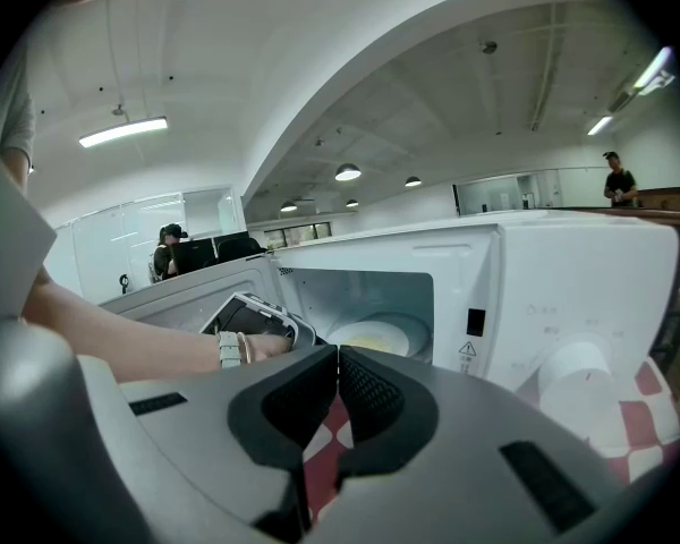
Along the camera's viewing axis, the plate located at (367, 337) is 32 cm out.
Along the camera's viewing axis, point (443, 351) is 12 cm out.
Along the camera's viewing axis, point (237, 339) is 14 cm out.
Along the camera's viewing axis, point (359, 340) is 31 cm out.
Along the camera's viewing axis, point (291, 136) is 143 cm out.
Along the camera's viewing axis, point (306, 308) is 39 cm out.
